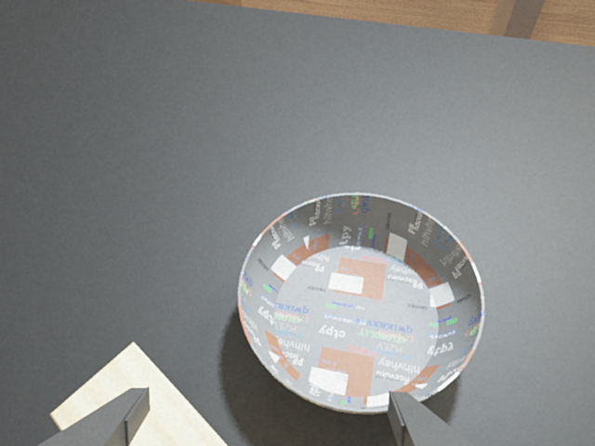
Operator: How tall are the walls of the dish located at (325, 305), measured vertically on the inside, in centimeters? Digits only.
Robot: 3.9
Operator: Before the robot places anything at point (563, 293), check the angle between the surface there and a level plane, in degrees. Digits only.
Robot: 0
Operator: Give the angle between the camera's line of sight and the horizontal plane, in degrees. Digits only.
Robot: 53
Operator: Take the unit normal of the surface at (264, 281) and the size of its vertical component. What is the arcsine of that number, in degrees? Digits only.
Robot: 28
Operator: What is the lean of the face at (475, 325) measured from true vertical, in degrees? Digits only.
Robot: 10
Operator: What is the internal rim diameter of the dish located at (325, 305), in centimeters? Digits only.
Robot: 13.9
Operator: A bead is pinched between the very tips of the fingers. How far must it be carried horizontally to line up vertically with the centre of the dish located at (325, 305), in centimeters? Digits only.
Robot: 9.4
